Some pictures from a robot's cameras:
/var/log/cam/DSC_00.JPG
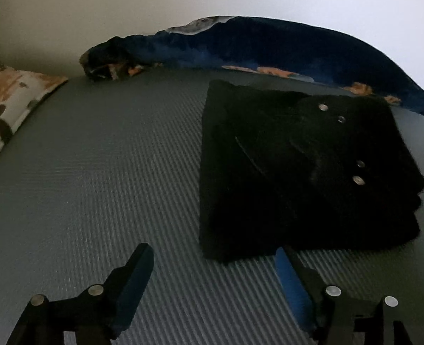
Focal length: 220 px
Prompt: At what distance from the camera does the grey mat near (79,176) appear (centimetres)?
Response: ~23.2 centimetres.

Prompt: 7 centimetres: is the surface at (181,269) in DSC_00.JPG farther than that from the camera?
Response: Yep.

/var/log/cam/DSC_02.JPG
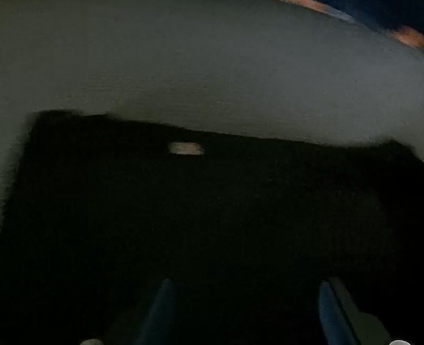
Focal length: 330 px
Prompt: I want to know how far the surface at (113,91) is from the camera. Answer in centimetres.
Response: ~28.5 centimetres.

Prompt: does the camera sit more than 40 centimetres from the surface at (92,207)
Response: Nope.

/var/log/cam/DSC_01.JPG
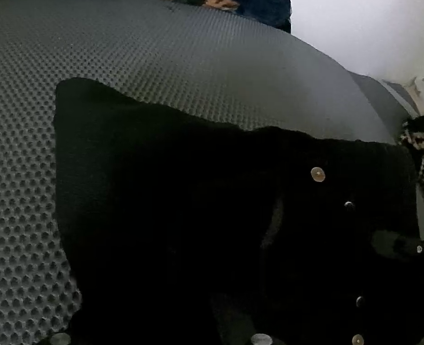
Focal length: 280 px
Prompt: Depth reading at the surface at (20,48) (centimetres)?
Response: ~18.2 centimetres.

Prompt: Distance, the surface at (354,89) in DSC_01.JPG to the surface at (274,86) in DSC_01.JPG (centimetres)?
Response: ~31.4 centimetres.

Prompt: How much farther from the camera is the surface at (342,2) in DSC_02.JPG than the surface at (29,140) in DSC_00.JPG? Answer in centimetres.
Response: 11.9 centimetres.

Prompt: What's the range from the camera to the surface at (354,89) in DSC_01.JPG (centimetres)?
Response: ~52.2 centimetres.

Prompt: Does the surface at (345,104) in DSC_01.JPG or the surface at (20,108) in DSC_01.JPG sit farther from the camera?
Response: The surface at (345,104) in DSC_01.JPG.

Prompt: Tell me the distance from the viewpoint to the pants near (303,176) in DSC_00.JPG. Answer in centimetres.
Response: ~19.6 centimetres.

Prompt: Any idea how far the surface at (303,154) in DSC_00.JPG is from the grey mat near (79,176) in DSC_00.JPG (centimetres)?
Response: ~26.0 centimetres.

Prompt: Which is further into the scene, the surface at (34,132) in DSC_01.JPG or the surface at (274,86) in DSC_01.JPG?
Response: The surface at (274,86) in DSC_01.JPG.

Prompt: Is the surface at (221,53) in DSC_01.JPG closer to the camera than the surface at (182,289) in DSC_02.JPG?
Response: Nope.

